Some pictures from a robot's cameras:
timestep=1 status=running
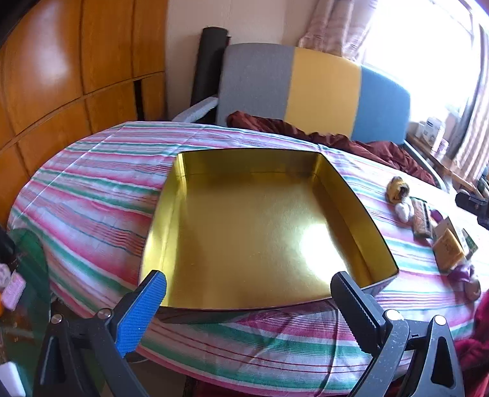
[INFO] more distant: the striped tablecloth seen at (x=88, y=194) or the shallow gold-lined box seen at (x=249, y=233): the striped tablecloth
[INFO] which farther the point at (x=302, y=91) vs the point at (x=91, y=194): the point at (x=302, y=91)
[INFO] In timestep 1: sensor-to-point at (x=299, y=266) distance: 227 millimeters
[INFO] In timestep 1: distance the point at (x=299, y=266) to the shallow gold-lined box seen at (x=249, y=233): 81 millimeters
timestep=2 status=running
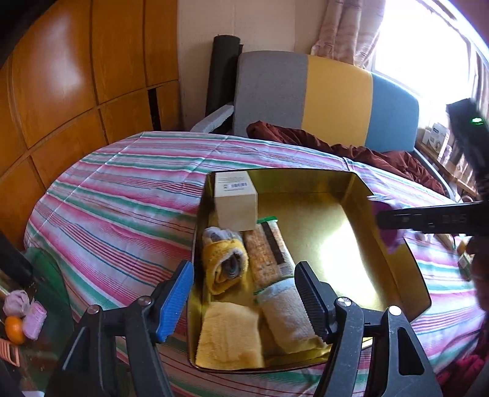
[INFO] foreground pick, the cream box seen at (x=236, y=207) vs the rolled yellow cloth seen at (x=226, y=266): the rolled yellow cloth
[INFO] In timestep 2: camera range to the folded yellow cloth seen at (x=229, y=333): 138 millimeters
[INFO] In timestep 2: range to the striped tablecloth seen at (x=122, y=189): 349 millimeters
